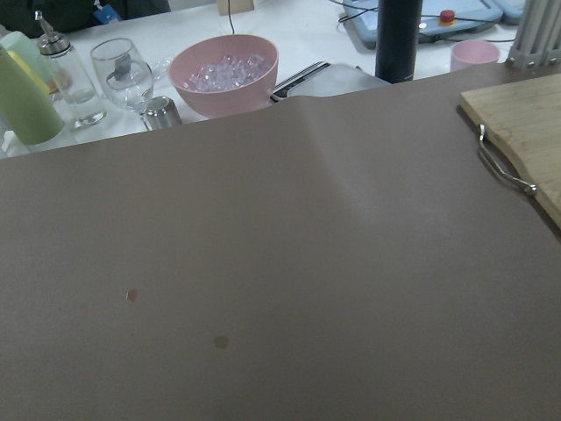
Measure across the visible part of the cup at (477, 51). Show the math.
Real size ~ 8.0 cm
Edge pixels: (450, 57), (497, 47)
Size in pixels = sqrt((497 - 450)**2 + (57 - 47)**2) = 48 px
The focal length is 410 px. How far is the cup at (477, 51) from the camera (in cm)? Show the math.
Distance from the camera = focal length * real size / size in pixels = 410 * 8.0 / 48 = 68.3 cm
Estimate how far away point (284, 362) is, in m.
0.35
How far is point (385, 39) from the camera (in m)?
0.69
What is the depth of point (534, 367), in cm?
32.4
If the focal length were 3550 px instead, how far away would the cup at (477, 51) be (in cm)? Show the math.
Distance from the camera = focal length * real size / size in pixels = 3550 * 8.0 / 48 = 591.7 cm
